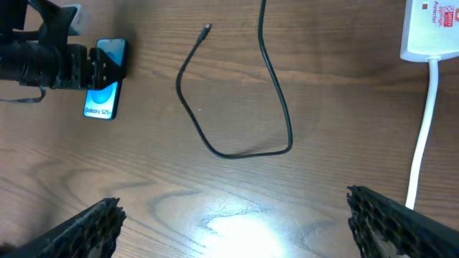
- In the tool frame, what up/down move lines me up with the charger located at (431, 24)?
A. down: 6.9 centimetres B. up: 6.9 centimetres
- B
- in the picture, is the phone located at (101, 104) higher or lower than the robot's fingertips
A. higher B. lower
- A
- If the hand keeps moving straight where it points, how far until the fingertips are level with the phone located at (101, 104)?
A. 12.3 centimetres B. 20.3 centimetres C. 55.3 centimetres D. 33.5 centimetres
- D
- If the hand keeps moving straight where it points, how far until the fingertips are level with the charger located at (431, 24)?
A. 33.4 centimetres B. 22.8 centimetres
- B
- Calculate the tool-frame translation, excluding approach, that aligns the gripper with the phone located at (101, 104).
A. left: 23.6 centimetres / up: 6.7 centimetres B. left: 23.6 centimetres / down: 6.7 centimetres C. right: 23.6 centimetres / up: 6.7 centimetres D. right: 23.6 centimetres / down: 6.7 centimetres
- B
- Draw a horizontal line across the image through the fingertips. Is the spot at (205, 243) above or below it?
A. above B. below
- B
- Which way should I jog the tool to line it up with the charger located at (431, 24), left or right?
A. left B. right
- B
